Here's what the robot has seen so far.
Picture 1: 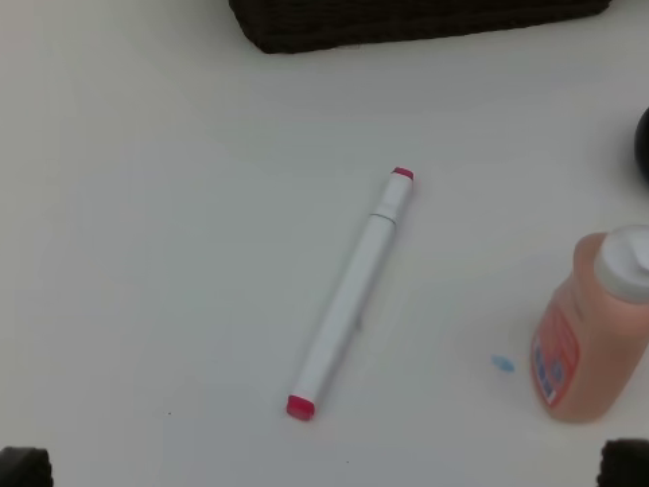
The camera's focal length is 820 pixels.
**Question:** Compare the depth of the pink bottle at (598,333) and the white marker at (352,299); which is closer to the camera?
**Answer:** In the comparison between the pink bottle at (598,333) and the white marker at (352,299), the closer to the camera is the pink bottle.

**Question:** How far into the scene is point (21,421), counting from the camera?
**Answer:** Looking through the camera, point (21,421) is about 35.9 centimetres away.

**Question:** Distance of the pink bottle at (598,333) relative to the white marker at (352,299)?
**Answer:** Taking depth into account, the white marker at (352,299) and the pink bottle at (598,333) are 11.7 centimetres apart.

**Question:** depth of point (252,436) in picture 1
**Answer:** Along the camera's viewing axis, point (252,436) in picture 1 is 35.9 centimetres out.

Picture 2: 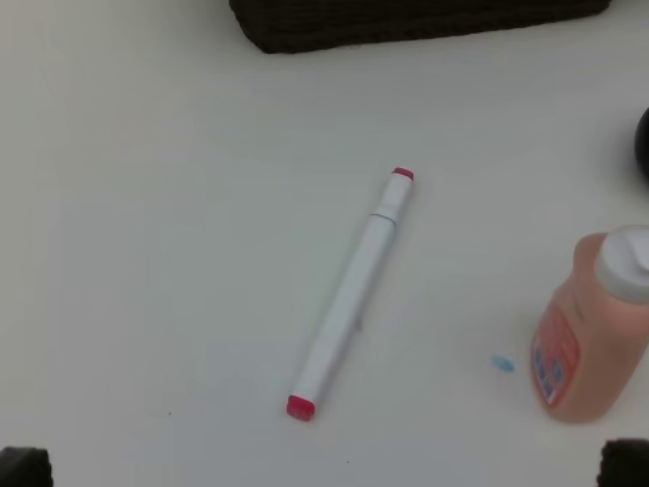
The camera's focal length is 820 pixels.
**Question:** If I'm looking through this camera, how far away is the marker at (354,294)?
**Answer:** Measured from the camera, the marker at (354,294) is 39.5 centimetres away.

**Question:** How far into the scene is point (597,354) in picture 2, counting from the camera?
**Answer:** Point (597,354) in picture 2 is at a depth of 33.1 centimetres.

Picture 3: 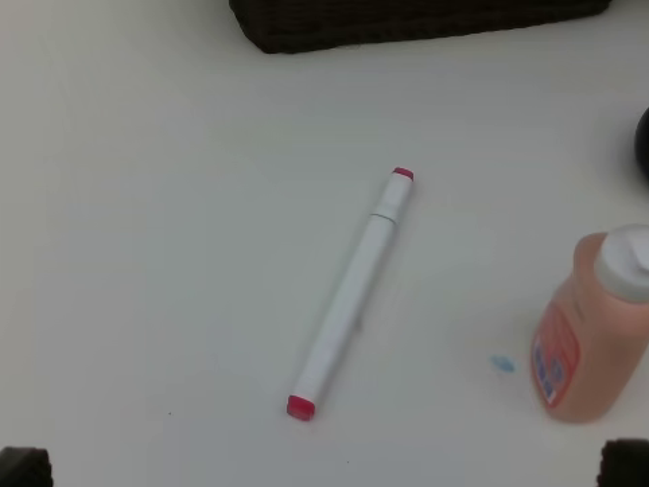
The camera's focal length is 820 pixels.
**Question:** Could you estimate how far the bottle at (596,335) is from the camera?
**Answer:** The bottle at (596,335) lies at roughly 32.4 centimetres from the camera.

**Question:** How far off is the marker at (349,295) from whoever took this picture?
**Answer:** In this image, the depth of the marker at (349,295) is roughly 39.5 centimetres.

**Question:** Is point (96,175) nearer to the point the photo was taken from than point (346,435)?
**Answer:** No

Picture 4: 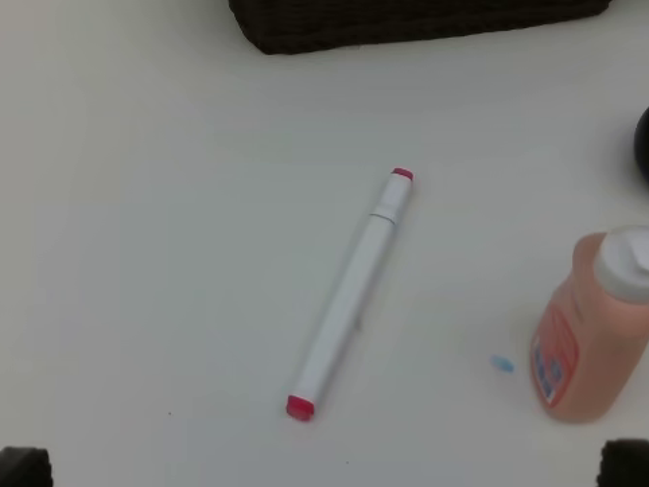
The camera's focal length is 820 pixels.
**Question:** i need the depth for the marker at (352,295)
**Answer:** Measured from the camera, the marker at (352,295) is 39.5 centimetres away.

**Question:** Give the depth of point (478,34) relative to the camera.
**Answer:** Point (478,34) has a depth from the camera of 51.8 centimetres.

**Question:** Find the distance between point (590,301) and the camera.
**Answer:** In camera coordinates, point (590,301) has a depth of 31.8 centimetres.

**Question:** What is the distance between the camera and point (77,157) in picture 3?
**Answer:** The image puts point (77,157) in picture 3 at a depth of 45.1 centimetres.

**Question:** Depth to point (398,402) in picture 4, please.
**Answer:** Seen from the camera, point (398,402) in picture 4 lies at a depth of 37.2 centimetres.

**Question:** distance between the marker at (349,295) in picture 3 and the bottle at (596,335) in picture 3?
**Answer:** The straight-line distance between the marker at (349,295) in picture 3 and the bottle at (596,335) in picture 3 is 11.7 centimetres.

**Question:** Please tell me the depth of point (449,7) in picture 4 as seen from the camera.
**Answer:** From where the picture was taken, point (449,7) in picture 4 is about 48.8 centimetres away.

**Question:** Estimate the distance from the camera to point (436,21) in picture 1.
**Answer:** Along the camera's viewing axis, point (436,21) in picture 1 is 49.7 centimetres out.

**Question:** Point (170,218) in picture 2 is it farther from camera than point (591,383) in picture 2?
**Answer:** Yes

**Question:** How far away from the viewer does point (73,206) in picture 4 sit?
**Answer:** Point (73,206) in picture 4 appears at a camera distance of 43.2 centimetres.

